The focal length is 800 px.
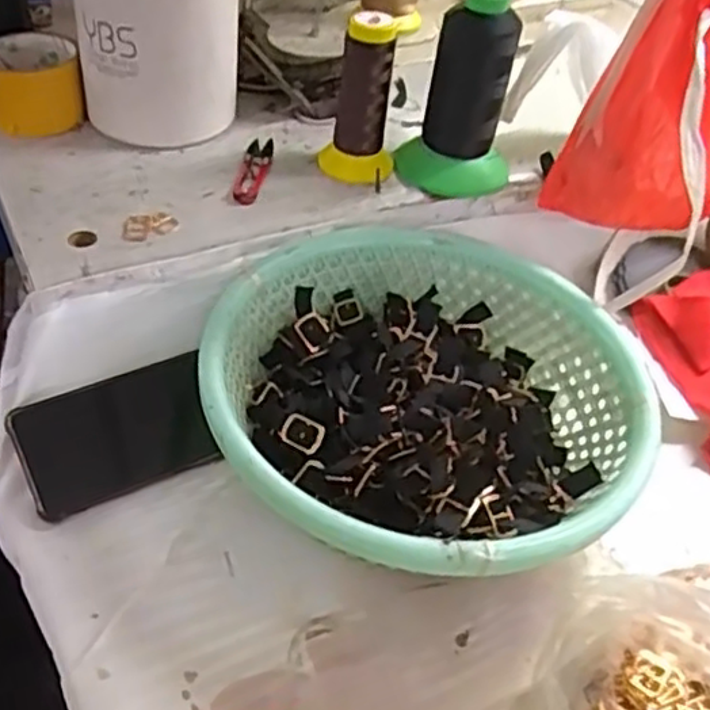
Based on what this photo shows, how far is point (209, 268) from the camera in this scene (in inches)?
21.74

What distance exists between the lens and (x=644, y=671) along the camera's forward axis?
0.445 m

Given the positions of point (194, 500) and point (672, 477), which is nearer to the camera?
point (194, 500)

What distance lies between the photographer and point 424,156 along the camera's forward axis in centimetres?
65.0

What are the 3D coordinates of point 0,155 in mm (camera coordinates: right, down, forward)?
(-296, -167, 646)

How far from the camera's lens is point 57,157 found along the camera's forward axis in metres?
0.643

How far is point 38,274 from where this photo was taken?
0.524 m

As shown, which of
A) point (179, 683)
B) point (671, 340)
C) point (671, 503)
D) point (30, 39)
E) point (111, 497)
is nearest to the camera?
point (179, 683)

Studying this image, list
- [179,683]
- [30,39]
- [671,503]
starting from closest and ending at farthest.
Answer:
[179,683] < [671,503] < [30,39]

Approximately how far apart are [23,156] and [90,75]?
0.291 ft

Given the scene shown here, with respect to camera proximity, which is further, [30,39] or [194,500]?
[30,39]

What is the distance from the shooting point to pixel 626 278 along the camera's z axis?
68.9cm

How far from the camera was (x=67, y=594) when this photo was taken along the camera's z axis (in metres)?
0.452

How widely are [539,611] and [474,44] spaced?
0.377 meters

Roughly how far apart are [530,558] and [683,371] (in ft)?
0.934

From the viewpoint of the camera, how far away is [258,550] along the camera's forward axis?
1.616 feet

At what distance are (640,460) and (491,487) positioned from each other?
3.19 inches

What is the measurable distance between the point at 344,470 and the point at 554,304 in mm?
207

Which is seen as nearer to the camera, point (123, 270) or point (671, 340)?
point (123, 270)

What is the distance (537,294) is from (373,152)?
171mm

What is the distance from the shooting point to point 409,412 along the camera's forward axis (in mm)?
486

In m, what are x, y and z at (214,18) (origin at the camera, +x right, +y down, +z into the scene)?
(-0.108, -0.255, 0.606)

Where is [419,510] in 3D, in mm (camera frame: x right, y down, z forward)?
(33, 84, 442)
